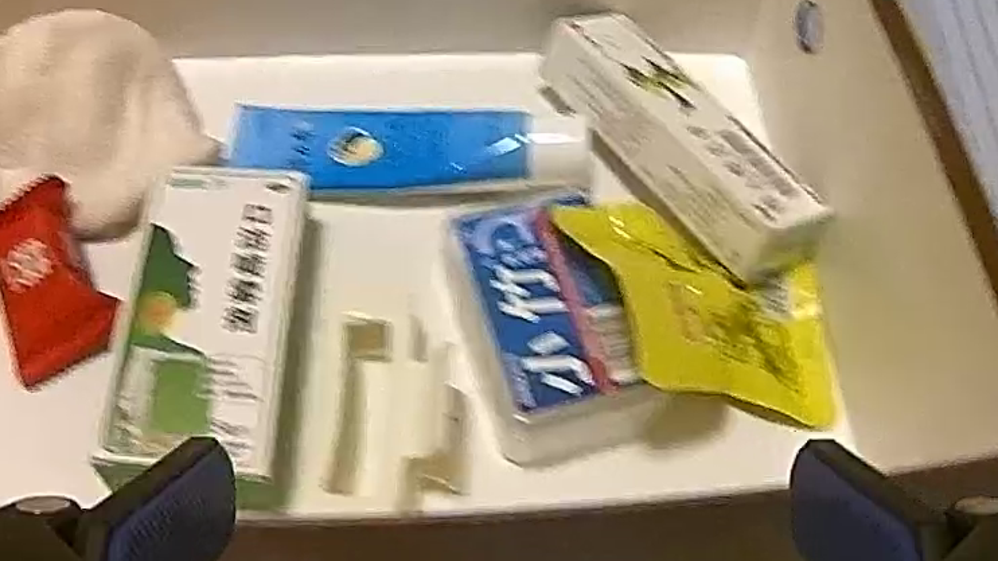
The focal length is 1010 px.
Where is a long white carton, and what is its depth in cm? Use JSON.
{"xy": [681, 143], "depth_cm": 35.5}
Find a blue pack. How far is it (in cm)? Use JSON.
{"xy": [540, 324], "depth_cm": 31.7}
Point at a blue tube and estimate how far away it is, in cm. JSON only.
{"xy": [392, 150], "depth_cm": 38.2}
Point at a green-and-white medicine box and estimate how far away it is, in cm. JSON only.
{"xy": [210, 338], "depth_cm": 30.5}
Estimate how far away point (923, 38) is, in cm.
46.6
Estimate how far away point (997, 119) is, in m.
0.437
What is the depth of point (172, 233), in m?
0.326
